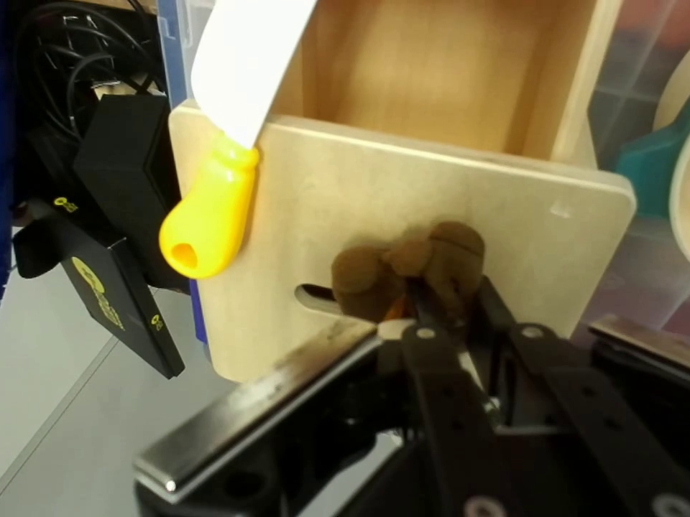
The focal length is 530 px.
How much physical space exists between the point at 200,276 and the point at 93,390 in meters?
1.33

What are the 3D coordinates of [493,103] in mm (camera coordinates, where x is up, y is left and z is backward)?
(73, -70, -245)

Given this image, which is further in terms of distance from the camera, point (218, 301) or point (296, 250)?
point (218, 301)

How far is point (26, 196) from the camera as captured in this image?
0.56 m

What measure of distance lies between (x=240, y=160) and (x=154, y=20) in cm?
33.2

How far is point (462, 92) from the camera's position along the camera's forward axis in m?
0.25

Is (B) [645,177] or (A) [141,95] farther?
(A) [141,95]

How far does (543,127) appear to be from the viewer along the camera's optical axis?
0.19 metres

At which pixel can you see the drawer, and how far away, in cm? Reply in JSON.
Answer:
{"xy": [581, 83], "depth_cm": 14.5}

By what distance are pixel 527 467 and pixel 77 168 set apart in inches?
16.93

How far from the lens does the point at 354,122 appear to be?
27.0 centimetres

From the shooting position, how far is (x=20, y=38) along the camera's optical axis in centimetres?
44.4

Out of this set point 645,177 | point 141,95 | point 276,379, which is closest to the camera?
point 276,379

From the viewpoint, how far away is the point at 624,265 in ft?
0.97

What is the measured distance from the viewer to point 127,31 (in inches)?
16.83

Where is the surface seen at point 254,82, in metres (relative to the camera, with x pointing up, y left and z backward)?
(0.050, 0.026, -0.152)

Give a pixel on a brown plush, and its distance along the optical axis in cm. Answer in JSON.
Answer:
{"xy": [366, 283], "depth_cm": 17.2}

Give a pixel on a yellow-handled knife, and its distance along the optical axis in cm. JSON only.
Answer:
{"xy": [211, 209], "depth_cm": 17.5}

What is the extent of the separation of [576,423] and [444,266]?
0.259 ft

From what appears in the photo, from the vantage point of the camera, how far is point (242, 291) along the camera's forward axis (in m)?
0.22
